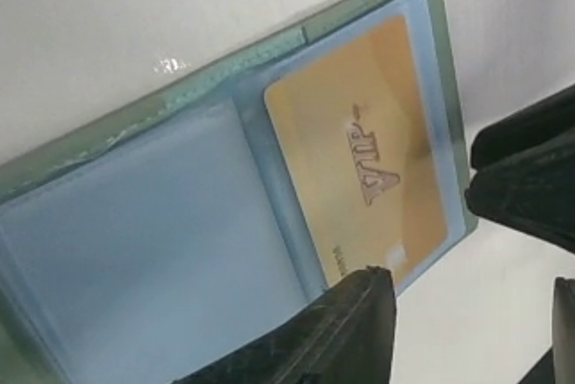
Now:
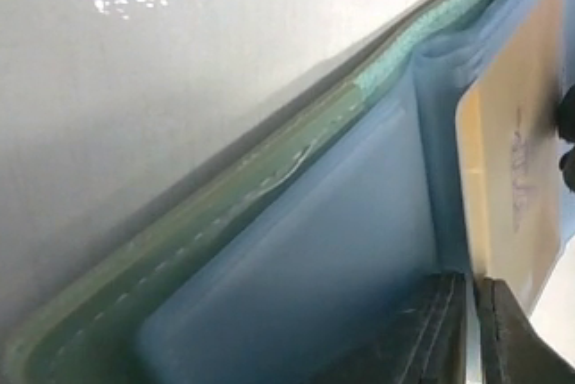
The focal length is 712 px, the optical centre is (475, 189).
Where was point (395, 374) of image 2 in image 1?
on the gripper
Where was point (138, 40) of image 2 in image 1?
out of view
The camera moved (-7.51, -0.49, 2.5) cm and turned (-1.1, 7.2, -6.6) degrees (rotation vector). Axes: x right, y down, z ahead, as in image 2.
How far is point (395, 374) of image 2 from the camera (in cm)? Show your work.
Match in image 1: it moves with the camera, so can't triangulate
Depth ≈ 9.1 cm
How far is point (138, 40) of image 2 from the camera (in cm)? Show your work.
Match in image 1: out of view, so can't triangulate
Depth ≈ 8.4 cm
